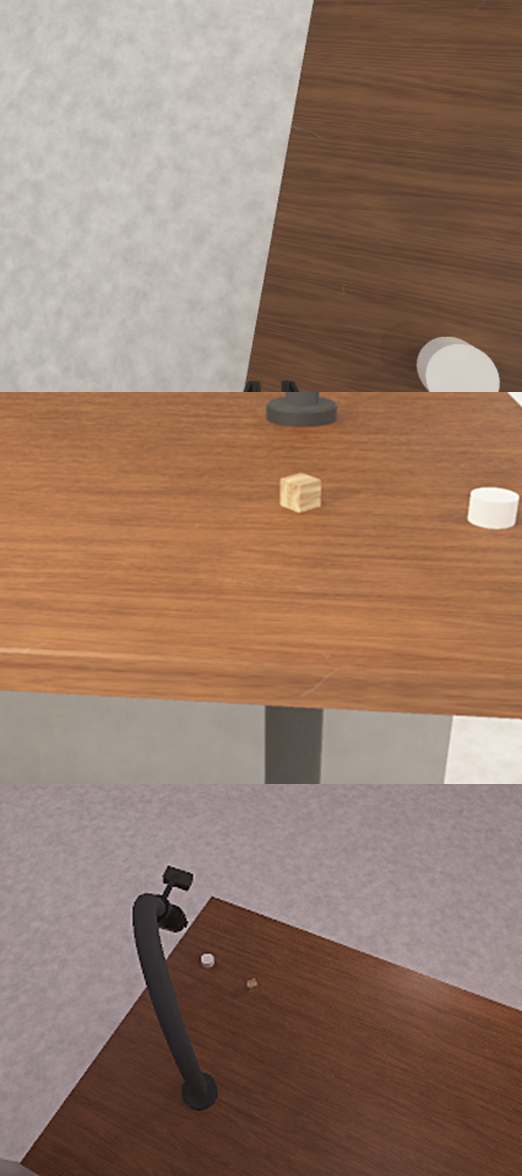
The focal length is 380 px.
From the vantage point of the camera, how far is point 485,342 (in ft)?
0.738

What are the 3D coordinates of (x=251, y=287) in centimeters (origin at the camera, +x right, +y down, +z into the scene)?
(-3.1, 29.4, 118.4)

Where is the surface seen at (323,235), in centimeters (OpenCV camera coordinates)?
(4.1, 2.7, 25.2)

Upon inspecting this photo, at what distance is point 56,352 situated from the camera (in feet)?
4.125

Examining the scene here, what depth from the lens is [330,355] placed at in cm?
23.8

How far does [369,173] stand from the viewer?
254 millimetres

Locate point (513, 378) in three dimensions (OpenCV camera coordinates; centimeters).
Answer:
(14.8, 10.8, 21.9)

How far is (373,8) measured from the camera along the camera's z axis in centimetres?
27.3

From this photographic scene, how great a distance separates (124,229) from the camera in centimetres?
129.1

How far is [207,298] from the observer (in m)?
1.201

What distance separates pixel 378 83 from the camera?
264 millimetres

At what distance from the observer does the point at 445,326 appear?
230 millimetres
